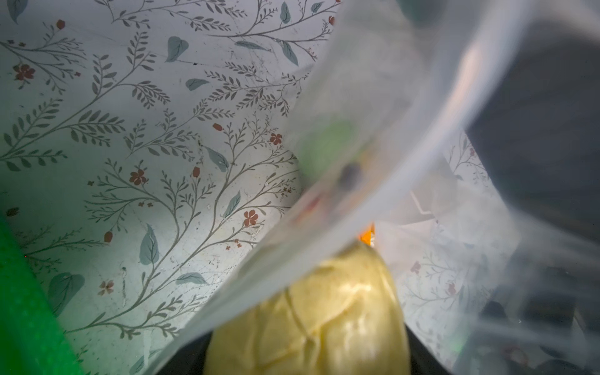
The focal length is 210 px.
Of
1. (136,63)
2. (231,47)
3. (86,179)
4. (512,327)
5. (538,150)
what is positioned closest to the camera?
(86,179)

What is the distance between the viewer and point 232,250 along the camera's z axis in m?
0.210

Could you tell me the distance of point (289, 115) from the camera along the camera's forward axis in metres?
0.259

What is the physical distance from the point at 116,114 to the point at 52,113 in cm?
4.2

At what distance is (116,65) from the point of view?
0.198 meters

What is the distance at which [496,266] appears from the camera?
1.197 ft

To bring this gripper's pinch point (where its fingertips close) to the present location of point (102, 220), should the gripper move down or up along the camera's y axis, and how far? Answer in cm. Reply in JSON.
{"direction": "up", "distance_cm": 2.5}

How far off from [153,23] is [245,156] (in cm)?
15.6

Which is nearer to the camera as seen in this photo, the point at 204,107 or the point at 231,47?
the point at 204,107

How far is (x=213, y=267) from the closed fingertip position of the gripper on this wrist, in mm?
137

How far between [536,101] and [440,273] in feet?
1.040

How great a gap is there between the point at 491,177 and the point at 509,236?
0.106 meters

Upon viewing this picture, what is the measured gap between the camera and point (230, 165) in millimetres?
223

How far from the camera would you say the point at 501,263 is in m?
0.371

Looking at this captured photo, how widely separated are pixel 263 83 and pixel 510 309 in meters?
0.511

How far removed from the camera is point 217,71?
0.234 meters

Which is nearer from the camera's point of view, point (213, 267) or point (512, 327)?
point (213, 267)

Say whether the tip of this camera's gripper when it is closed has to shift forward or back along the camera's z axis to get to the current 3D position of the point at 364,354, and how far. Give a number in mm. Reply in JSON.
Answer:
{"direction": "back", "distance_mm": 30}

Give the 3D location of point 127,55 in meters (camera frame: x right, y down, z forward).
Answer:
(-0.167, -0.120, 0.203)

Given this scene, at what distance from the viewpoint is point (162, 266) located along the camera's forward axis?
0.187 m

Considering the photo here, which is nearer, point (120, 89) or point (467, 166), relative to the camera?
point (120, 89)

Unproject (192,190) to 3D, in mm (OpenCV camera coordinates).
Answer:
(-105, 3, 206)

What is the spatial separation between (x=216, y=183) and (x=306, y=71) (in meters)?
0.180

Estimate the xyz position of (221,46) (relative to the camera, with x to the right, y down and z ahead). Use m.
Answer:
(-0.090, -0.151, 0.240)

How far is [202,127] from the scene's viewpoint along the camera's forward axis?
8.59 inches

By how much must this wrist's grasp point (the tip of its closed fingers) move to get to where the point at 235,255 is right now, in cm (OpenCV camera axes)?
(-6.4, 1.2, 11.6)

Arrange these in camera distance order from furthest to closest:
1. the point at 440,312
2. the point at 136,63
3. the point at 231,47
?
1. the point at 440,312
2. the point at 231,47
3. the point at 136,63
